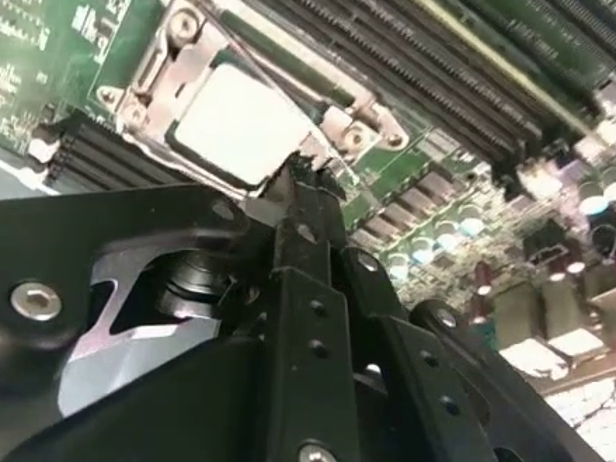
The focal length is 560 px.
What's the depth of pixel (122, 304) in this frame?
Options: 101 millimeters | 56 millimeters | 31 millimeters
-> 101 millimeters
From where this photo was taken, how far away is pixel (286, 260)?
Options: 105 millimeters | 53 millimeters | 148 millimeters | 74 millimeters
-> 105 millimeters
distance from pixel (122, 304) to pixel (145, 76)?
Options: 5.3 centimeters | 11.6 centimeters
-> 11.6 centimeters
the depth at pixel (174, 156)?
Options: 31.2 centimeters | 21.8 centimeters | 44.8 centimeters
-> 21.8 centimeters
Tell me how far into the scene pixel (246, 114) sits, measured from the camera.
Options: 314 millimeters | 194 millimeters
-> 194 millimeters
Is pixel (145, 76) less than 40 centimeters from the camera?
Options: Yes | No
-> Yes
